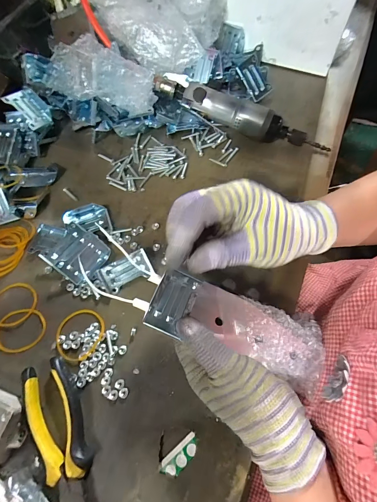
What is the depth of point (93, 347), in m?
0.311
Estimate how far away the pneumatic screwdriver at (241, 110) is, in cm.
39.3
